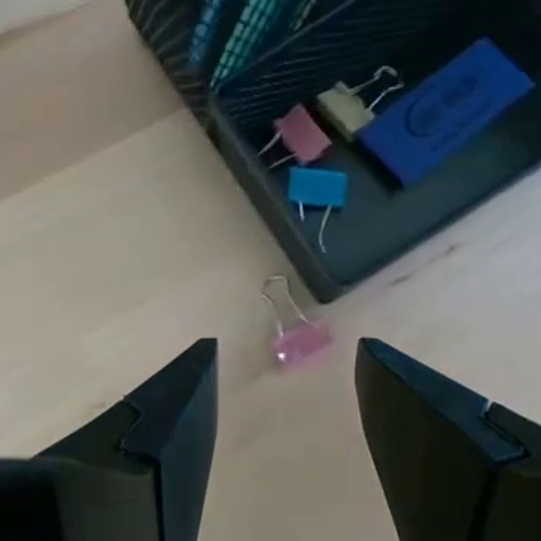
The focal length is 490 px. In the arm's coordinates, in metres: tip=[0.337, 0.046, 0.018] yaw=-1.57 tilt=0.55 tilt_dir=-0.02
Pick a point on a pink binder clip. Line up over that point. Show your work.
Pink binder clip: at (299, 344)
Spot straight below the gripper: (265, 363)
Offset right in the image ≈ 0.010 m
Offset up in the image ≈ 0.005 m
Image right, in the arm's axes = (cos(yaw), sin(yaw)) = (cos(-1.57), sin(-1.57)) = (0.001, -1.000)
Image up, in the arm's axes = (-sin(yaw), cos(yaw)) = (1.000, 0.001)
Move = offset right × image right + offset up × image up = 0.010 × (0.001, -1.000) + 0.005 × (1.000, 0.001) = (0.005, -0.010) m
Goal = tip + move = (0.337, 0.046) + (0.005, -0.010) = (0.342, 0.036) m
Distance to move = √(0.005² + (-0.010)²) = 0.011 m
Lined up before the move (within 0.02 m)? 0.011 < 0.02, so yes
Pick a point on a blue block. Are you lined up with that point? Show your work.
Blue block: at (444, 104)
Spot straight below the gripper: (265, 363)
Offset right in the image ≈ 0.051 m
Offset up in the image ≈ 0.072 m
Image right, in the arm's axes = (cos(yaw), sin(yaw)) = (cos(-1.57), sin(-1.57)) = (0.001, -1.000)
Image up, in the arm's axes = (-sin(yaw), cos(yaw)) = (1.000, 0.001)
Move = offset right × image right + offset up × image up = 0.051 × (0.001, -1.000) + 0.072 × (1.000, 0.001) = (0.072, -0.051) m
Goal = tip + move = (0.337, 0.046) + (0.072, -0.051) = (0.409, -0.005) m
Distance to move = √(0.072² + (-0.051)²) = 0.088 m
Lined up (within 0.02 m)? 0.088 ≥ 0.02, so no
